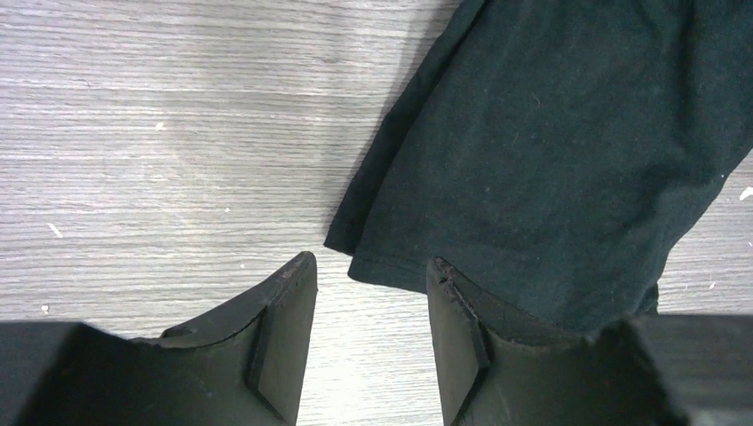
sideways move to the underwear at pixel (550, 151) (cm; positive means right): 8.7
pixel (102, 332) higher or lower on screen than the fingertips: lower
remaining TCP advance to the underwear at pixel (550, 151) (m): 0.060
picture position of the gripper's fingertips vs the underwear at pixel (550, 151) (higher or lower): lower
